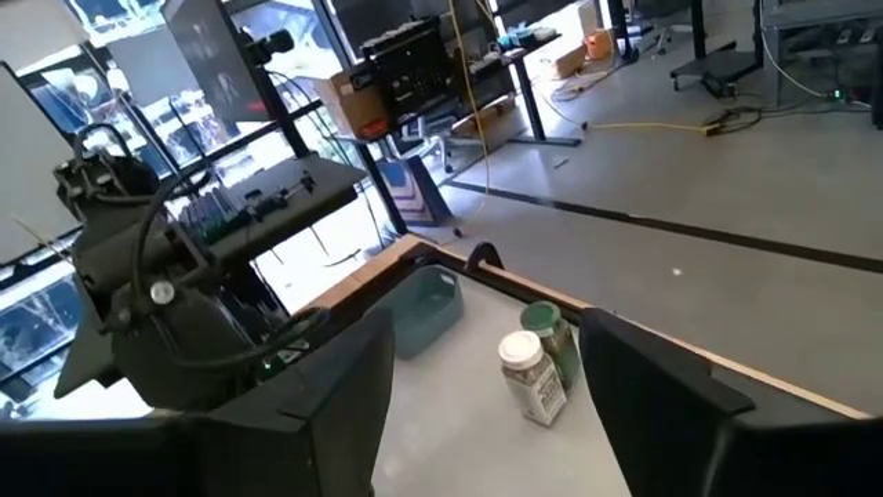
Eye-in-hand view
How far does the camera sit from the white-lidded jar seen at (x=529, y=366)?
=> 454 millimeters
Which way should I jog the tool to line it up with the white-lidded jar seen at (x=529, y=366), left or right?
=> right
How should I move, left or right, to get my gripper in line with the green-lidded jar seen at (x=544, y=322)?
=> right
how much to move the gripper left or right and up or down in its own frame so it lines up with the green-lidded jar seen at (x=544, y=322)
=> right by 92 millimeters, then down by 192 millimeters
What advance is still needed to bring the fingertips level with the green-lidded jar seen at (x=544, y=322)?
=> 337 millimeters
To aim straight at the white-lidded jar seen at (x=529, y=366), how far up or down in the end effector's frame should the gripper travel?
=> down by 215 millimeters
